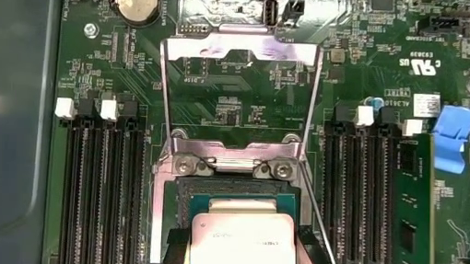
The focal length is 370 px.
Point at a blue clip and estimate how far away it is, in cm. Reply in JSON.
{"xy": [455, 122], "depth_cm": 17.2}
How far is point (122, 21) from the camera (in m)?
0.18
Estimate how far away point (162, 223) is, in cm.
17.3
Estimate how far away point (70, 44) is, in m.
0.18
